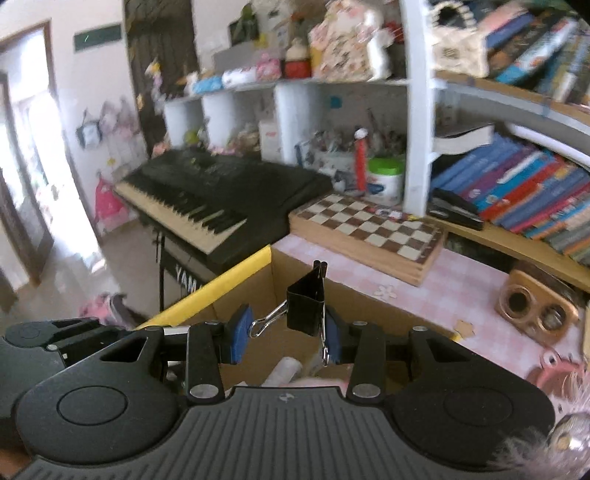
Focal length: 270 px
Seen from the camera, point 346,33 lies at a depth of 40 cm.
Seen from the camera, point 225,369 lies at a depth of 32 cm.
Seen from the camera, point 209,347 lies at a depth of 8 cm.
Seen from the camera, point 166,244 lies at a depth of 132 cm.
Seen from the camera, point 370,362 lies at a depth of 7 cm.
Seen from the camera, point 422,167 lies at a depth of 45 cm.
